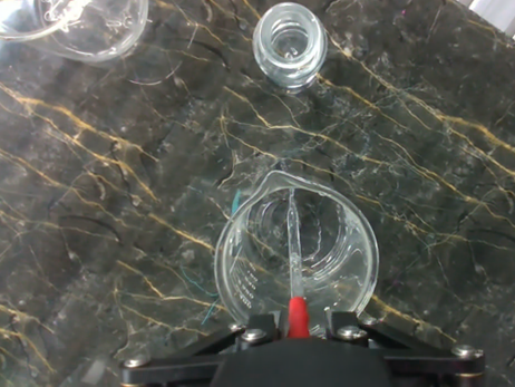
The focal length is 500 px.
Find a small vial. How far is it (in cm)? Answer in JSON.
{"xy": [289, 35], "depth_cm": 33.8}
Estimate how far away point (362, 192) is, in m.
0.369
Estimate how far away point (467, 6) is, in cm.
36.0
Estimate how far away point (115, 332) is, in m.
0.371
